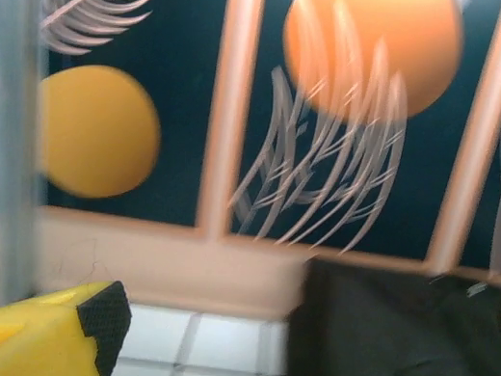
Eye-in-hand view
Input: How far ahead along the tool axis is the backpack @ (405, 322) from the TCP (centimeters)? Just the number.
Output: 22.5
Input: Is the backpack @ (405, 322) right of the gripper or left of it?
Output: right
